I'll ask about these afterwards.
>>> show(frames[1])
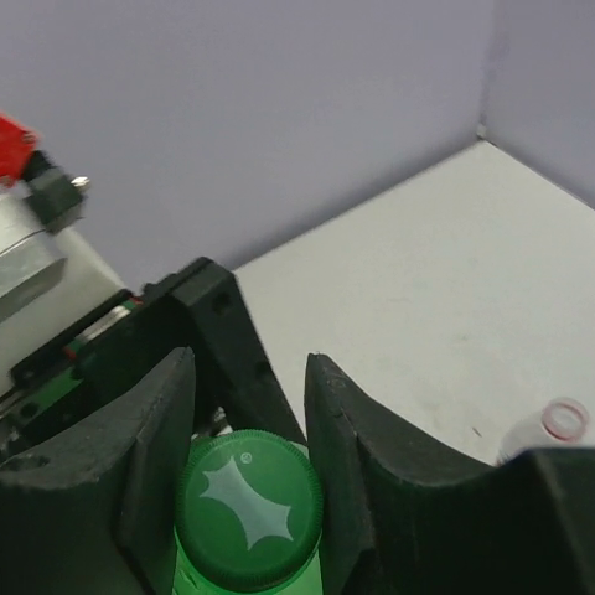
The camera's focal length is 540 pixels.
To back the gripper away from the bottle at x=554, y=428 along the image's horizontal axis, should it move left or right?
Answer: left
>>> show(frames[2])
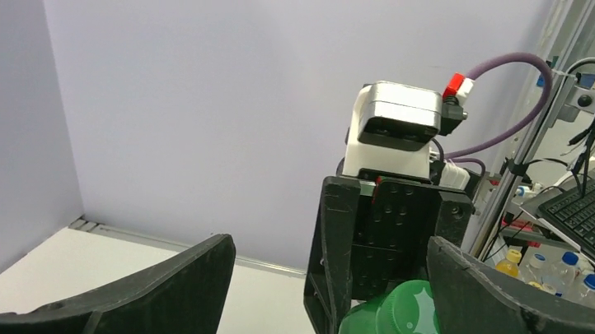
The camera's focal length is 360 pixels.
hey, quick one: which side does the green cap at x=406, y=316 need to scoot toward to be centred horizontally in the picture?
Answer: left
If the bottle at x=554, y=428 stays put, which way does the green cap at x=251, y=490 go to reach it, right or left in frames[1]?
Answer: right
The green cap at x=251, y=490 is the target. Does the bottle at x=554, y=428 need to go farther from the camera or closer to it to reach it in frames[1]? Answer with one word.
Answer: closer
